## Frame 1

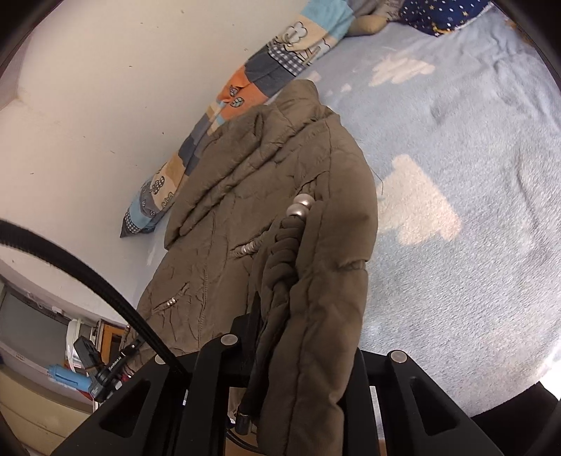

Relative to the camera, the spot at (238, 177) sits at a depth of 361 mm.
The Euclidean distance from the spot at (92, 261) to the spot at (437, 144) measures 1348 mm.
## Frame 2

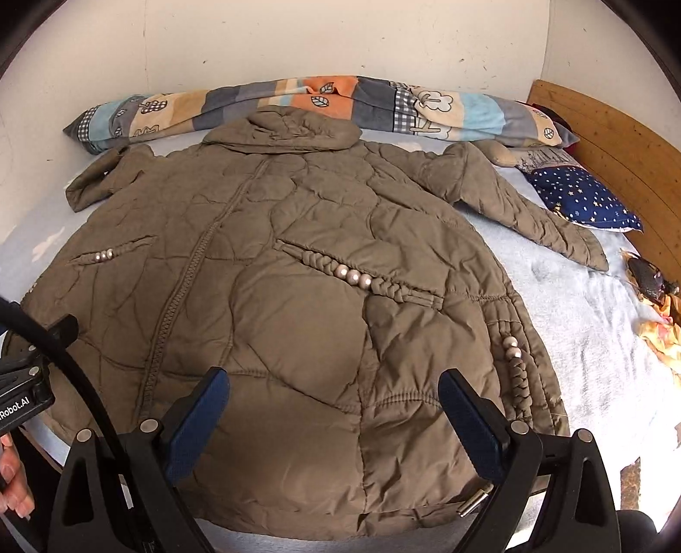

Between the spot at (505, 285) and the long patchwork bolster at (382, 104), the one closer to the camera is the spot at (505, 285).
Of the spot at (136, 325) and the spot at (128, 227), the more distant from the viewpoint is the spot at (128, 227).
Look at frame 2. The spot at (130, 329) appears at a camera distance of 142 mm.
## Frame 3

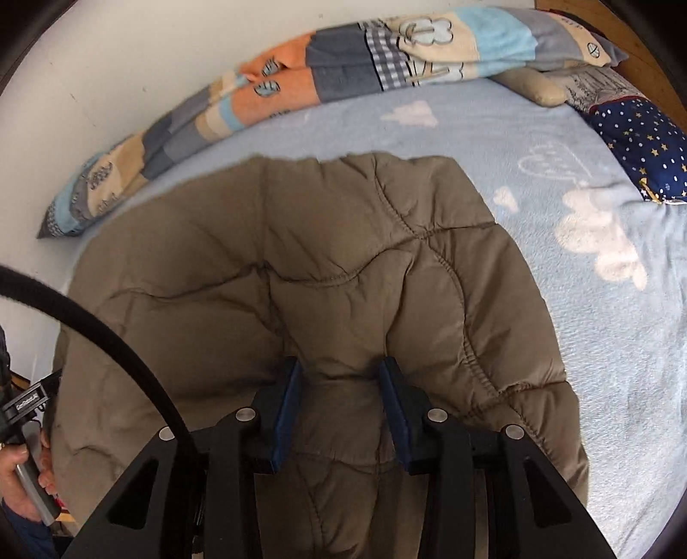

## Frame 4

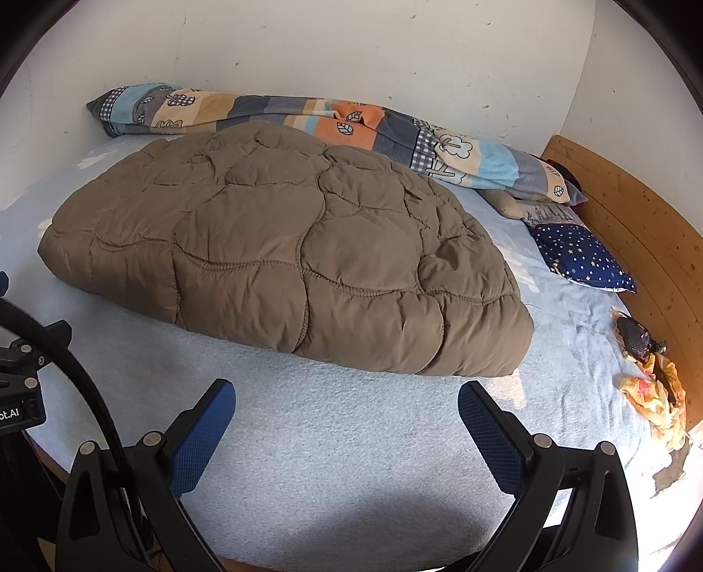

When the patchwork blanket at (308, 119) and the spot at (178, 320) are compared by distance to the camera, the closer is the spot at (178, 320).
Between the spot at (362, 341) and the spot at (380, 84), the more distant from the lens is the spot at (380, 84).
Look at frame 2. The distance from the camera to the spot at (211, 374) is 92 mm.
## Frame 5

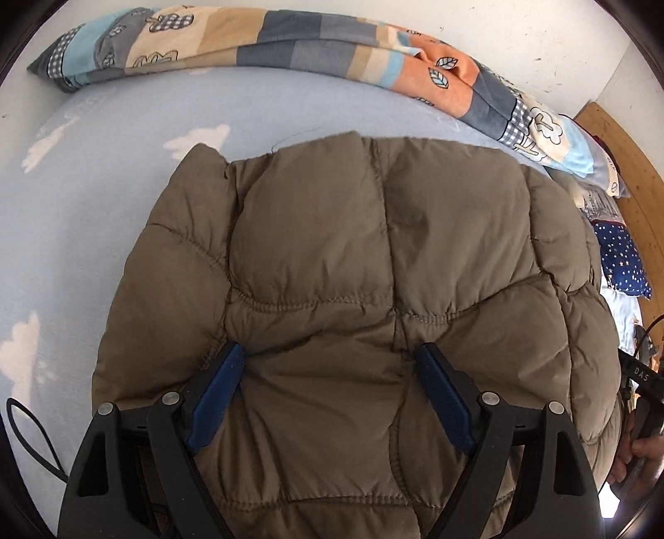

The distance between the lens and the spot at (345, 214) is 108 mm.
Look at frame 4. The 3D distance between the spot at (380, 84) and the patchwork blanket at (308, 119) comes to 545 mm.
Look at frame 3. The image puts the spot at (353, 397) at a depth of 120 mm.
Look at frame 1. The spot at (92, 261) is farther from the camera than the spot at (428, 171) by 679 mm.
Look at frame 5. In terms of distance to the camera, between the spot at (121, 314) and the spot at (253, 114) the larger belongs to the spot at (253, 114).
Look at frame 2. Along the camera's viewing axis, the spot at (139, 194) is 280 mm out.
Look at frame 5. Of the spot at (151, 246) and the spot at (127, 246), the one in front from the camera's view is the spot at (151, 246).
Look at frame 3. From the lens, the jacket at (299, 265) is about 129 mm away.
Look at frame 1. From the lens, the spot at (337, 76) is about 364 mm away.
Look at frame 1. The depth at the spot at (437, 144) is 151 mm.
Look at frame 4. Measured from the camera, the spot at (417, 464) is 172 mm away.
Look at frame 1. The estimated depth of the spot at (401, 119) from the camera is 198 mm.
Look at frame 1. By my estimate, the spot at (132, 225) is 1010 mm from the camera.
